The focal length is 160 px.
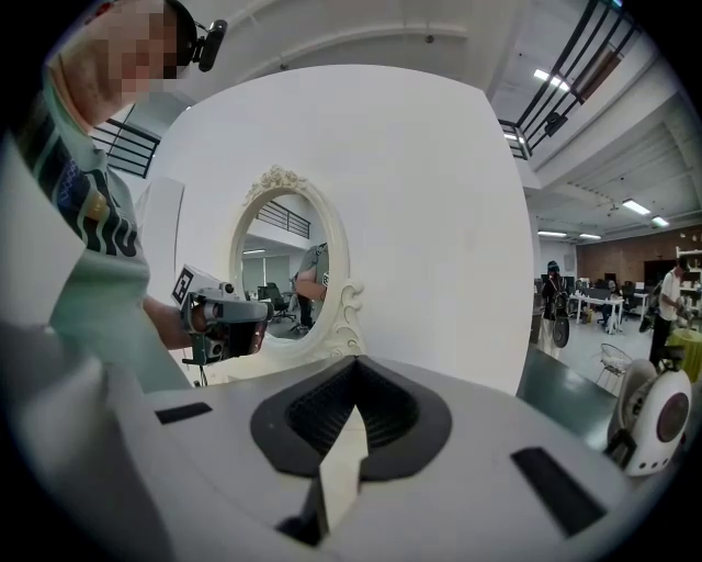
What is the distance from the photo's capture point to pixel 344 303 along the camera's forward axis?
492 millimetres

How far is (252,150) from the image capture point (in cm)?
57.7

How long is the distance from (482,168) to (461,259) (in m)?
0.330

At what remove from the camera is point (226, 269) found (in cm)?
61.0

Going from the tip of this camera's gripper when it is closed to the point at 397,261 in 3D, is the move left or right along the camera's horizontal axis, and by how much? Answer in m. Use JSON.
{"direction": "right", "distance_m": 0.135}

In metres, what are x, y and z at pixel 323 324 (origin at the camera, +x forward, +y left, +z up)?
(0.504, 0.095, -0.149)

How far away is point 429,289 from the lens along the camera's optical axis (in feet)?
1.479

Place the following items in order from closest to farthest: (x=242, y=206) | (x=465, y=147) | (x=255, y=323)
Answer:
(x=255, y=323) → (x=465, y=147) → (x=242, y=206)

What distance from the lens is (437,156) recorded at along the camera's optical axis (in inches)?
17.16

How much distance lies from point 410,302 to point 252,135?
1008mm

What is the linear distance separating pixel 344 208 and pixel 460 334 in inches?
20.58

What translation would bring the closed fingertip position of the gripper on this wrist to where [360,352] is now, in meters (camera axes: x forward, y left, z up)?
(0.377, -0.029, -0.181)

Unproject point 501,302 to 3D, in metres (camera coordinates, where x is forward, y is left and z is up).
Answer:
(0.404, -0.454, -0.078)

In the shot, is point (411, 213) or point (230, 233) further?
point (230, 233)

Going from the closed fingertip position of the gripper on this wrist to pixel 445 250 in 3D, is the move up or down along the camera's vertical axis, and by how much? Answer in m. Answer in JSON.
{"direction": "up", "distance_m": 0.128}

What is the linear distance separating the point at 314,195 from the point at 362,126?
0.321m

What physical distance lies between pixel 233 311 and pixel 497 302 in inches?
25.06

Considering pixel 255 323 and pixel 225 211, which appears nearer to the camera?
pixel 255 323

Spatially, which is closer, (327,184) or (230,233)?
(327,184)

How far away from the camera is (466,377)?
42.4 cm

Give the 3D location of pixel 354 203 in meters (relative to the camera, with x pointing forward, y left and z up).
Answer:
(0.488, -0.005, 0.227)

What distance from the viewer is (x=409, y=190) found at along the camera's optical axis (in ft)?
1.494

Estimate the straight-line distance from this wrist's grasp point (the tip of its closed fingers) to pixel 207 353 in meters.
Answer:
0.243

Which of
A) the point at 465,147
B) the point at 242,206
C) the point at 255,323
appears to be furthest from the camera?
the point at 242,206

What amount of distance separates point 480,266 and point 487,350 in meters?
0.268

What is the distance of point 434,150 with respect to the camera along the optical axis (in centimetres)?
43.6

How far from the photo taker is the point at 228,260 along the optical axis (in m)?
0.607
